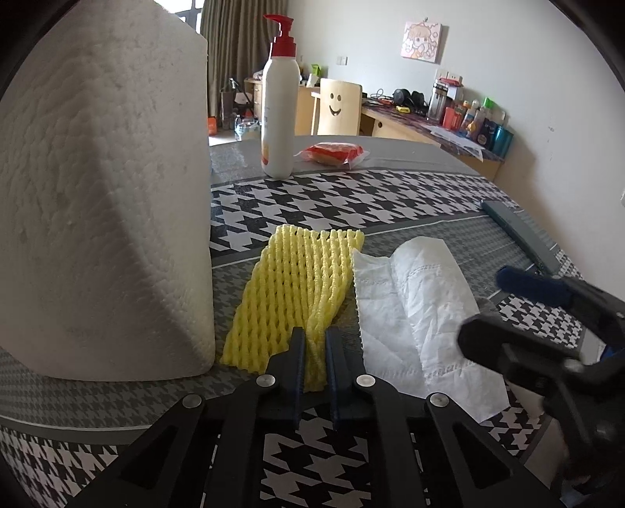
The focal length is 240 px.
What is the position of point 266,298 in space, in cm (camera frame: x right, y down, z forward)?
(-2.7, 1.5, 13.7)

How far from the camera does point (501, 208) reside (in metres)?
0.289

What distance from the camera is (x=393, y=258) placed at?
146 millimetres

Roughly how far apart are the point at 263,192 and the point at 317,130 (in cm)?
123.3

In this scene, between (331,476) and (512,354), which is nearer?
(512,354)

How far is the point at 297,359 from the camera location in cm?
9.2

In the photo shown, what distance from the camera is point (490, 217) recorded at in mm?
284

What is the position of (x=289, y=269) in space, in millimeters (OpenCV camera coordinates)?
(-16, -2, 151)

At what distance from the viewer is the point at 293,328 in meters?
0.114

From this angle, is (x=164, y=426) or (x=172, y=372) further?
(x=172, y=372)

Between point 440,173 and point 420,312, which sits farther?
point 440,173

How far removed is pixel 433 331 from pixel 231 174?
0.910 ft

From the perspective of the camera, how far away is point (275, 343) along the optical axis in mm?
120

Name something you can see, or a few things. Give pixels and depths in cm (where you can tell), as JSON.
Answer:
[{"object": "counter", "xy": [351, 203], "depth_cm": 24.5}, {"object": "yellow net", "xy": [296, 289]}, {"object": "foam block", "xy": [105, 219]}]

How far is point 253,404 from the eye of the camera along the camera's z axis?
64 millimetres

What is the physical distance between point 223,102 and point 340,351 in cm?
324.9

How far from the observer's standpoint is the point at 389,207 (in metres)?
0.249

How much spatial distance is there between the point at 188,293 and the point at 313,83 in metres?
1.904
